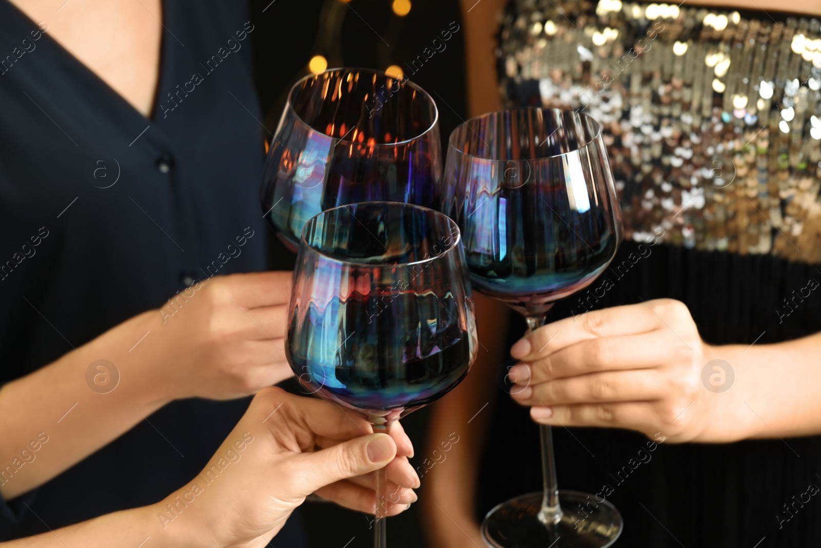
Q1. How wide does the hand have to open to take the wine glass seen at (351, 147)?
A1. 9.5 cm

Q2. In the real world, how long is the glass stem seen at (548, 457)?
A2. 11.1 cm

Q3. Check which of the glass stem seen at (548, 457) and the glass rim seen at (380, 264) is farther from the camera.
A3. the glass stem

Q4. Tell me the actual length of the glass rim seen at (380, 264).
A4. 6.8 cm

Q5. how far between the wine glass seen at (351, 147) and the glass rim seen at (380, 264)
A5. 8.7 cm

